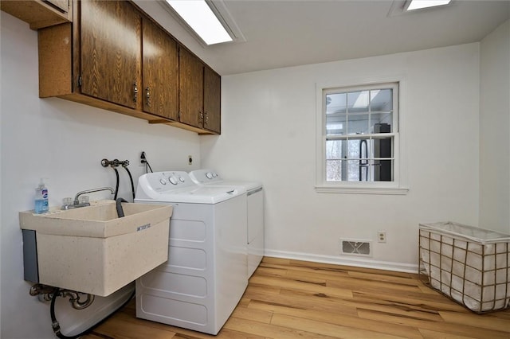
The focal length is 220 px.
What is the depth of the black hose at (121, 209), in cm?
149.5
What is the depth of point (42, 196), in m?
1.225
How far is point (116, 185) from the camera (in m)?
1.710
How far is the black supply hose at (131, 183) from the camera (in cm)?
184.3
